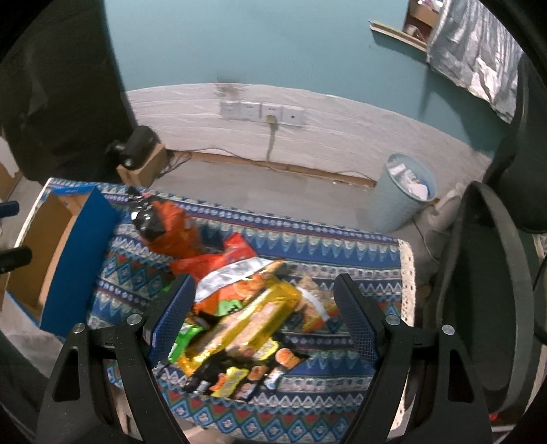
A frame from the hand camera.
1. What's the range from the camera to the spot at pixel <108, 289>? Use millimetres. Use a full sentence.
The spot at pixel <108, 289> is at a depth of 296 mm.
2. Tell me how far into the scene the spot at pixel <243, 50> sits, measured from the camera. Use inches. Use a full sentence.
Looking through the camera, the spot at pixel <243, 50> is about 21.5 in away.
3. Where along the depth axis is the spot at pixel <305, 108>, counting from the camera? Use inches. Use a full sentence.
The spot at pixel <305, 108> lies at roughly 28.0 in from the camera.
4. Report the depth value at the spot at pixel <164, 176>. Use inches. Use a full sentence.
Along the camera's viewing axis, the spot at pixel <164, 176> is 37.5 in out.
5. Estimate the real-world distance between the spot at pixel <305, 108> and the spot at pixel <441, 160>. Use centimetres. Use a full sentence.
In the real scene, the spot at pixel <305, 108> and the spot at pixel <441, 160> are separated by 66.3 cm, point to point.
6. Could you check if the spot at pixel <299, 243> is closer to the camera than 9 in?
no
